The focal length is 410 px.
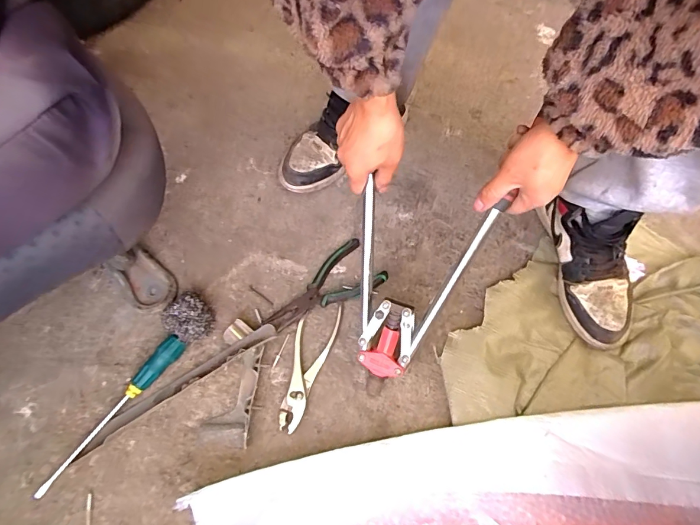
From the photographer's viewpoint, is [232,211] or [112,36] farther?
[112,36]

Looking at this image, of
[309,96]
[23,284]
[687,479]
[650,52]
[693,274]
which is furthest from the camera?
[309,96]

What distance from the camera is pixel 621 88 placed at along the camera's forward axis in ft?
0.994

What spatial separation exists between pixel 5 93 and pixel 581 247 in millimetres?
640

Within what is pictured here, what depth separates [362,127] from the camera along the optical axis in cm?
44.2

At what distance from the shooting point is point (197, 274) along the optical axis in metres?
0.626

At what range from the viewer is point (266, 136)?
742mm

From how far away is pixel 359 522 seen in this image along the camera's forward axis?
0.483m

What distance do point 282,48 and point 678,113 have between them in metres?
0.750

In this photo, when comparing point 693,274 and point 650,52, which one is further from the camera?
point 693,274

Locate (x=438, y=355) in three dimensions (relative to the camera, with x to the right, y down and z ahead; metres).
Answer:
(0.125, 0.131, 0.581)

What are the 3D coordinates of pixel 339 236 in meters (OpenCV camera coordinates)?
(-0.017, -0.041, 0.662)

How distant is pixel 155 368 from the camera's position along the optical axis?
0.548 metres

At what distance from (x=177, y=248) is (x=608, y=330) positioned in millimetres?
644

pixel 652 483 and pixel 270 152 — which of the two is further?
pixel 270 152

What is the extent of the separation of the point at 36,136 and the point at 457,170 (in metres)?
0.595

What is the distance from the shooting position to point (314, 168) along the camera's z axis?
25.99 inches

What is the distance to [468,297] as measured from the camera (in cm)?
62.7

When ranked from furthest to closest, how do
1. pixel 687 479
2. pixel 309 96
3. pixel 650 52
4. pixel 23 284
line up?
pixel 309 96, pixel 687 479, pixel 23 284, pixel 650 52

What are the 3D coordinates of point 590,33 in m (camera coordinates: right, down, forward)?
(0.180, -0.172, 0.308)

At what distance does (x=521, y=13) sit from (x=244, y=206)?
76.1cm

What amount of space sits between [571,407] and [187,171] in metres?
0.687

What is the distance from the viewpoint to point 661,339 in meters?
0.565
